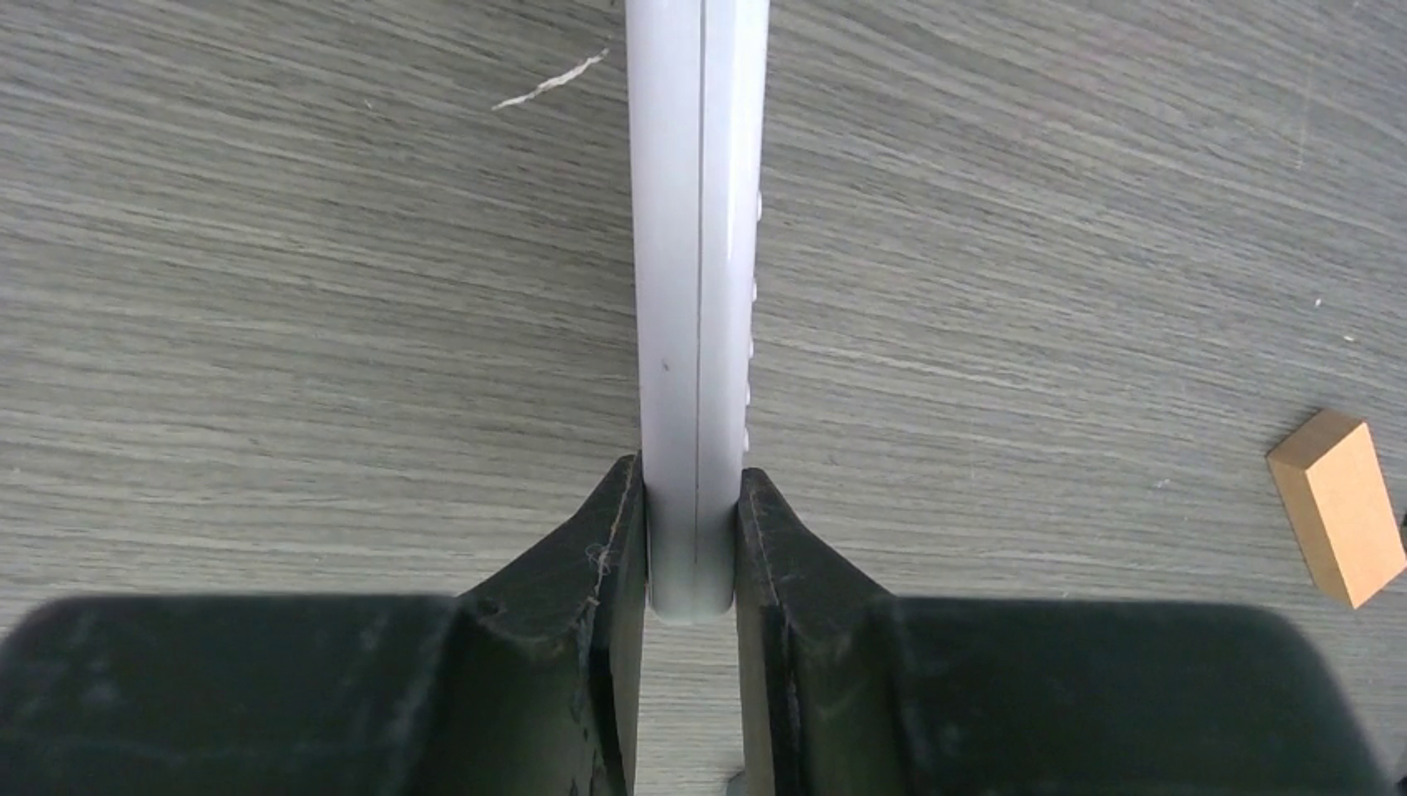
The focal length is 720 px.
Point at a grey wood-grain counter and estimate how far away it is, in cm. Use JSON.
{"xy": [249, 332], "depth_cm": 14.7}
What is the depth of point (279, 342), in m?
0.15
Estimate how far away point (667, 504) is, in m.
0.12
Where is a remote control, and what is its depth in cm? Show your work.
Position in the image: (697, 299)
Edge pixels: (636, 311), (750, 311)
Size in the image = 750 - 636 = 114 px
Actual size ≈ 1.7 cm
Distance = focal length × actual size / size in the image = 720 × 1.7 / 114 = 10.7 cm
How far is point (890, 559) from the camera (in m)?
0.21
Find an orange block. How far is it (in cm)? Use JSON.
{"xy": [1341, 506], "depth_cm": 23.7}
